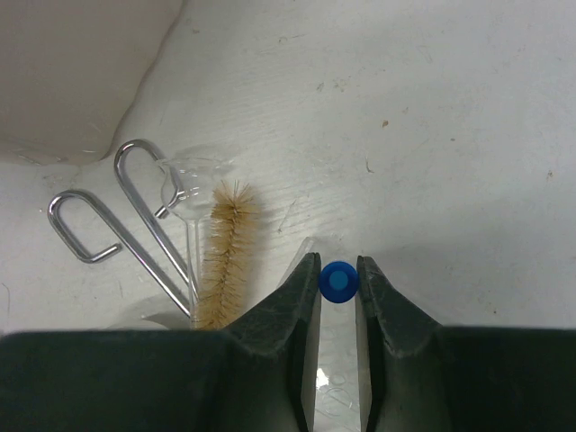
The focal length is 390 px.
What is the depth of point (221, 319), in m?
0.22
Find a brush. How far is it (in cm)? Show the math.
Pixel: (229, 254)
Edges: (204, 253), (250, 261)
Span in the image = √((250 - 204)² + (261 - 253)²) = 47 px
True span ≈ 2.6 cm
Depth = focal length · true span / span in the image = 390 · 2.6 / 47 = 21.6 cm
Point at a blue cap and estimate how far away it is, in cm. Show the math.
Pixel: (339, 279)
Edges: (338, 261), (338, 302)
Span in the image = 302 - 261 = 41 px
True span ≈ 1.3 cm
Depth = focal length · true span / span in the image = 390 · 1.3 / 41 = 12.4 cm
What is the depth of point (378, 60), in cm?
24.3
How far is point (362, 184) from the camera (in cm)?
23.9
